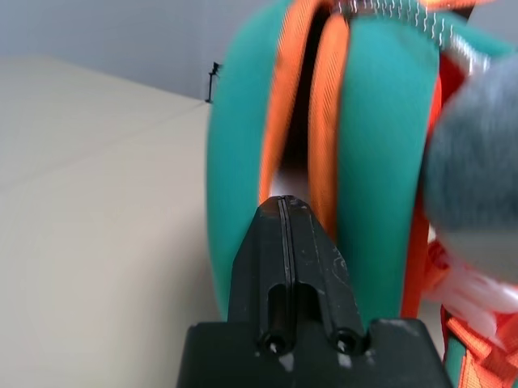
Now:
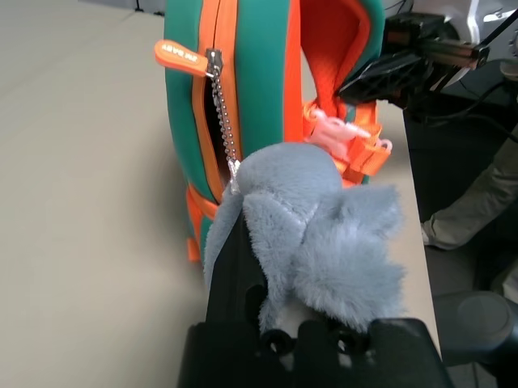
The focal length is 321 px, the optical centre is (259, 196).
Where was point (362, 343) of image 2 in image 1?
on the gripper
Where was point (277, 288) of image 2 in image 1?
moved
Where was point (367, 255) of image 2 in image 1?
moved
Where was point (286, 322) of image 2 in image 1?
moved
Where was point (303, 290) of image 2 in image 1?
moved
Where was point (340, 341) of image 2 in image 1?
on the gripper
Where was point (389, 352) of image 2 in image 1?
on the gripper
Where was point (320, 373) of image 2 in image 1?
on the gripper
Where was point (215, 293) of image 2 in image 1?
on the gripper
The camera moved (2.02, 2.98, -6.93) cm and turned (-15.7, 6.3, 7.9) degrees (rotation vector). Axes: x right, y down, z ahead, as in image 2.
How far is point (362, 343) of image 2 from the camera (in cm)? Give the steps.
In image 1: it moves with the camera, so can't triangulate
Depth by eye ≈ 6.2 cm
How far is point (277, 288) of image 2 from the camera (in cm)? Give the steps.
In image 1: it moved, so can't triangulate
Depth by eye ≈ 8.1 cm
